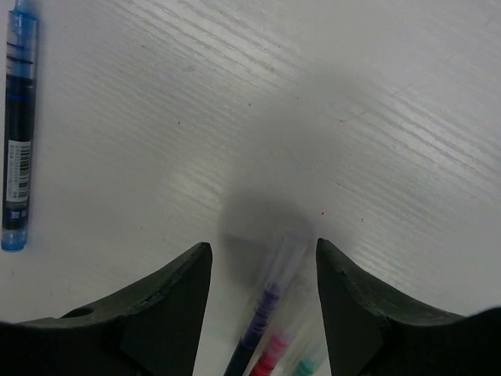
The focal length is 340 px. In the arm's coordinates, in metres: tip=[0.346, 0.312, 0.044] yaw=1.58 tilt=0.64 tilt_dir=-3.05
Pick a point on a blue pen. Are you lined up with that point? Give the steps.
Blue pen: at (23, 22)
Spot straight below the gripper: (265, 238)
Offset right in the image: about -0.095 m
Offset up in the image: about 0.095 m
Image right, in the arm's axes = (cos(yaw), sin(yaw)) = (cos(1.58), sin(1.58)) = (-0.009, 1.000)
Image up, in the arm's axes = (-sin(yaw), cos(yaw)) = (-1.000, -0.009)
Move = offset right * image right + offset up * image up = -0.095 * (-0.009, 1.000) + 0.095 * (-1.000, -0.009) = (-0.094, -0.096) m
Target = tip + move = (0.346, 0.312) + (-0.094, -0.096) = (0.252, 0.216) m
Length of the move = sqrt((-0.094)^2 + (-0.096)^2) = 0.134 m
Lined up (within 0.02 m)? 0.134 >= 0.02, so no
